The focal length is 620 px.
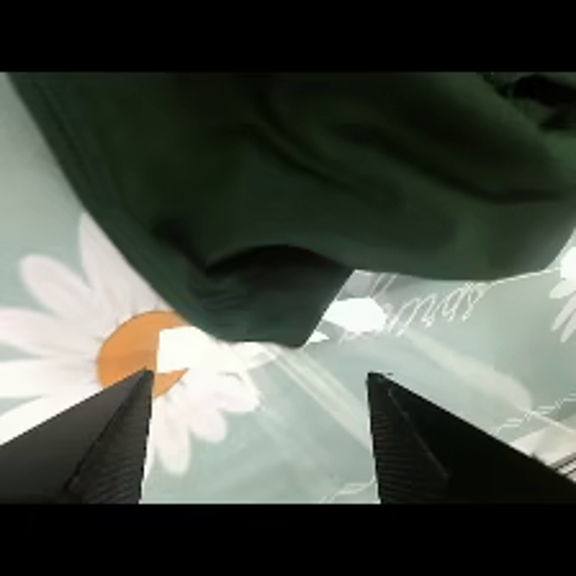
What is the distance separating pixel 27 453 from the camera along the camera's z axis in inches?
3.16

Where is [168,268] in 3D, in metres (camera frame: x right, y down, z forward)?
(-0.035, -0.010, 0.215)

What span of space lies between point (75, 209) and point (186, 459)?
119 millimetres

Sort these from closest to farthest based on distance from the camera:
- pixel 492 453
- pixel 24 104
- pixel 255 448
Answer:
1. pixel 492 453
2. pixel 24 104
3. pixel 255 448

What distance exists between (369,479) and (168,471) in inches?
5.26

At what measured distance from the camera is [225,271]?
0.23 meters

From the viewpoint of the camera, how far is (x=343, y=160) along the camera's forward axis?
236mm

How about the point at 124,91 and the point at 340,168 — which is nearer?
the point at 124,91

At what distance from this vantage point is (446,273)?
299 mm

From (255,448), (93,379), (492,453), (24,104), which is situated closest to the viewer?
(492,453)

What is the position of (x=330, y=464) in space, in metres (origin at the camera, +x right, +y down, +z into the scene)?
(0.032, 0.085, 0.316)

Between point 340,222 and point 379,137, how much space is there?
1.42 inches

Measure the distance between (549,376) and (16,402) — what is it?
34.3 centimetres

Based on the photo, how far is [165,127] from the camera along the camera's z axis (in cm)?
19.5

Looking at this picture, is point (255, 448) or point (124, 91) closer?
point (124, 91)

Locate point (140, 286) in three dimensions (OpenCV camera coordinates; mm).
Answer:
(-44, -4, 212)

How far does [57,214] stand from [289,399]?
0.451 ft

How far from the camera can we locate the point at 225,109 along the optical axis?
0.20m

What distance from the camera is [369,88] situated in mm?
230

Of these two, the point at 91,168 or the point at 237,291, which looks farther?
the point at 237,291

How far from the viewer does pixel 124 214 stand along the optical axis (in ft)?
0.65

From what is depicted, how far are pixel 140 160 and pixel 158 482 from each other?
0.437 ft

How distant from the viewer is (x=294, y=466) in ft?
0.99
